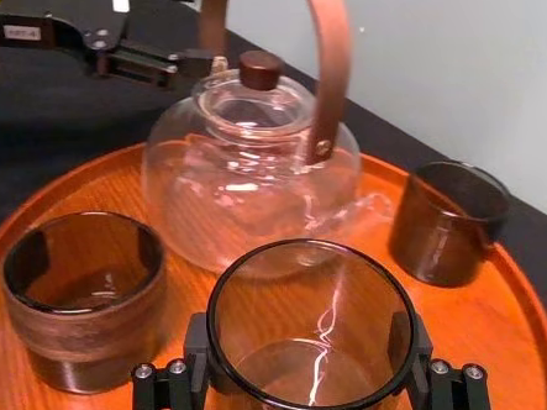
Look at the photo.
Prompt: Determine whether the spot at pixel 354,35 or the spot at pixel 200,257 is closer to the camera.
Response: the spot at pixel 200,257

Prompt: Which is more close to camera, the spot at pixel 31,372 or the tray at 514,310?
Response: the spot at pixel 31,372

Prompt: Tell me the distance from the camera to the spot at pixel 366,103. Report lengths in centimetres. Roughly is fine.
Response: 56cm

